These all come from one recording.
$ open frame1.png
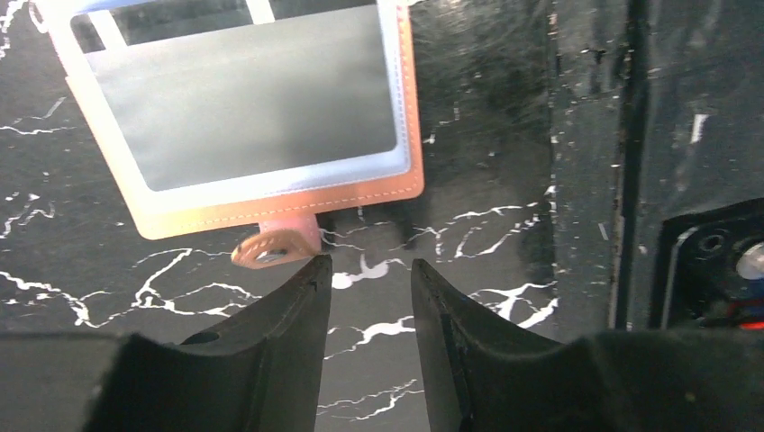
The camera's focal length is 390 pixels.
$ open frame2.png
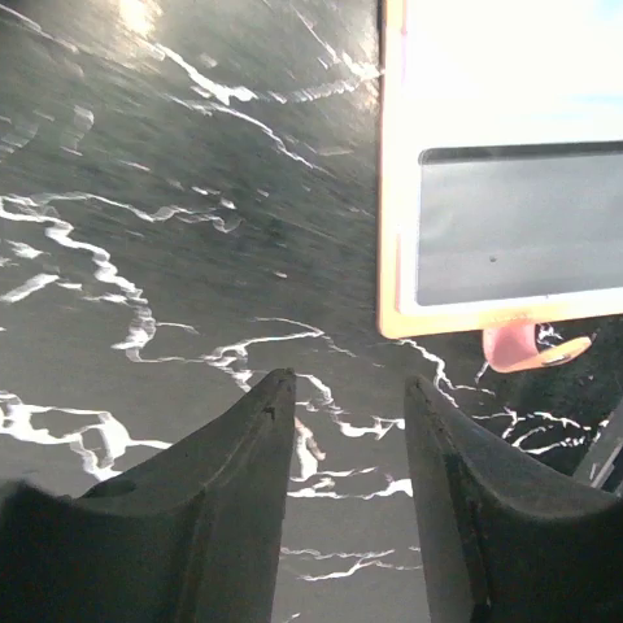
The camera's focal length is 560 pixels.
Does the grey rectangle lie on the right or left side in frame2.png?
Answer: right
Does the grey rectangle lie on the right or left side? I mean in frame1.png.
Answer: left
